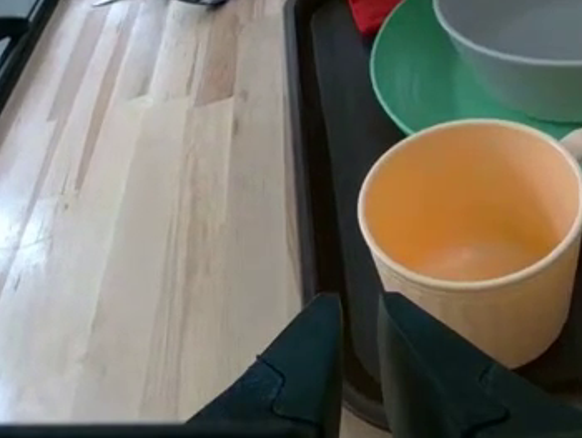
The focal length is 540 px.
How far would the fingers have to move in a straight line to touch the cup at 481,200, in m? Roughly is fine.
0.17 m
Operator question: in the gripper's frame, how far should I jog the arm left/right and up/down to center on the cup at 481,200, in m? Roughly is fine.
0.07 m right and 0.02 m down
